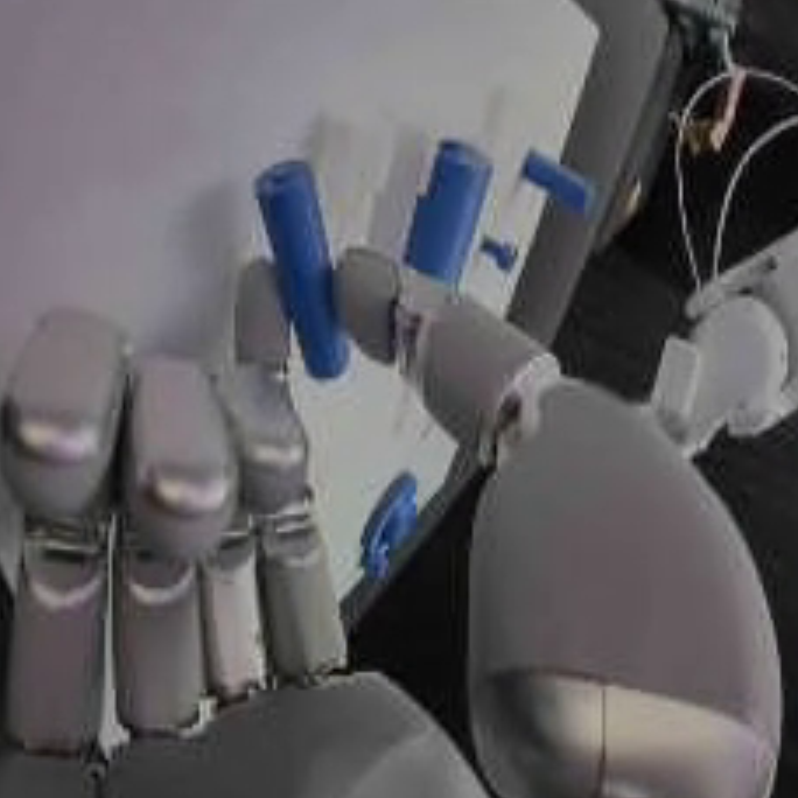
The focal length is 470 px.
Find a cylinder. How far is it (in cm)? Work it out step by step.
Position in the image: (446, 204)
Edge pixels: (416, 204), (481, 220)
Apparent size = sqrt((481 - 416)**2 + (220 - 204)**2) = 67 px
Physical size ~ 2.4 cm
Depth = focal length * physical size / apparent size = 470 * 2.4 / 67 = 16.8 cm
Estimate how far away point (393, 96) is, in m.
0.147
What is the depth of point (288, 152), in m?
0.126
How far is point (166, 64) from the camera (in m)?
0.087
